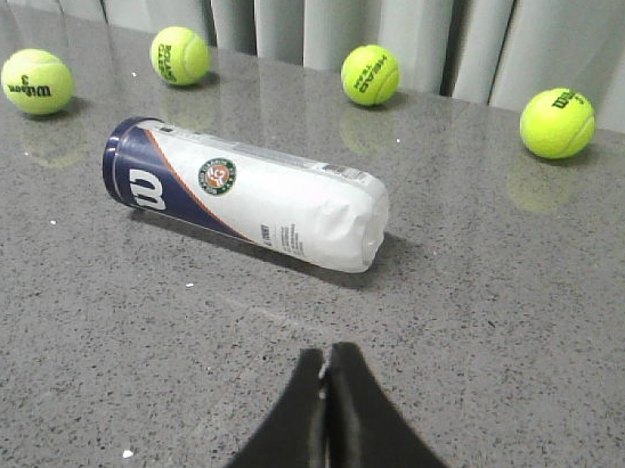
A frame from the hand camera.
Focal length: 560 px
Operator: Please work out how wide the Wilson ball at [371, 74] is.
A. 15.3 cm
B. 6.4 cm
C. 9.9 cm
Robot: B.
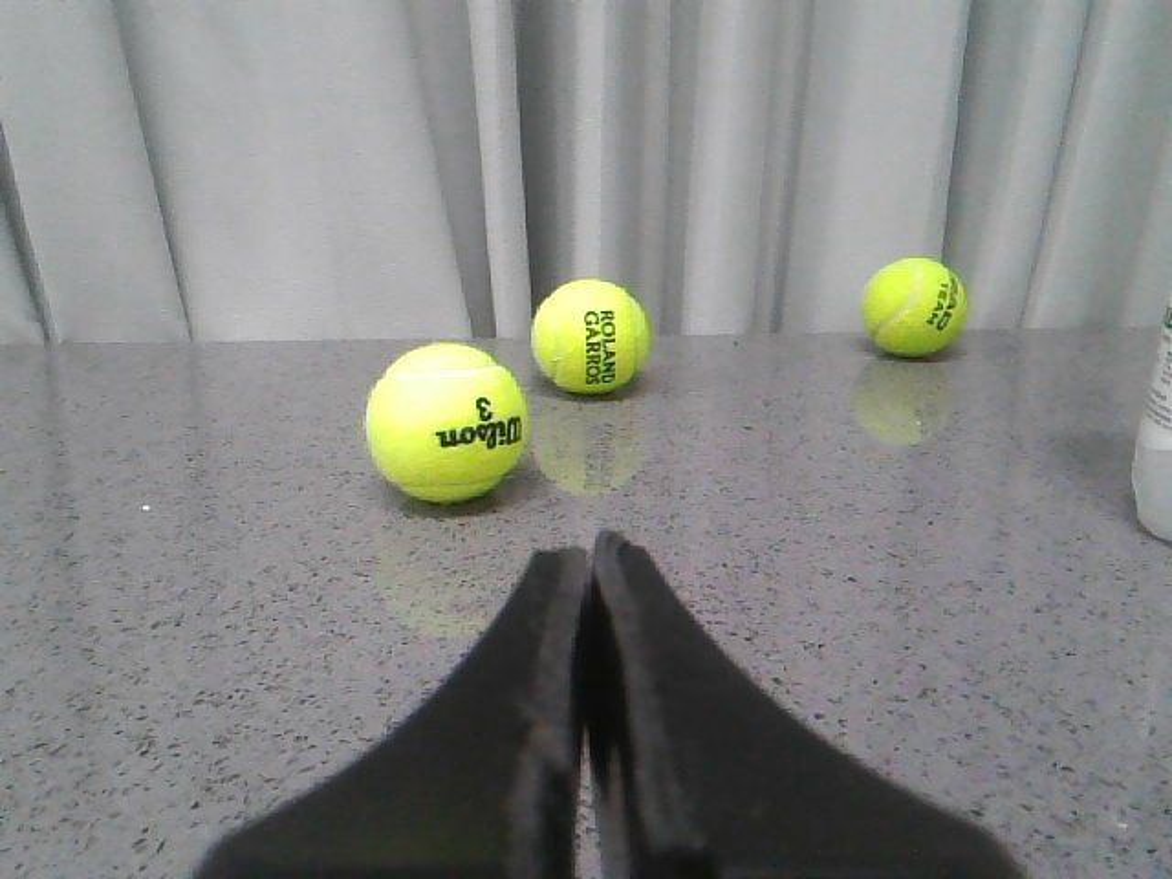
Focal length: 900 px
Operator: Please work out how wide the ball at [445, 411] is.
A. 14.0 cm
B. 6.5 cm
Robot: B.
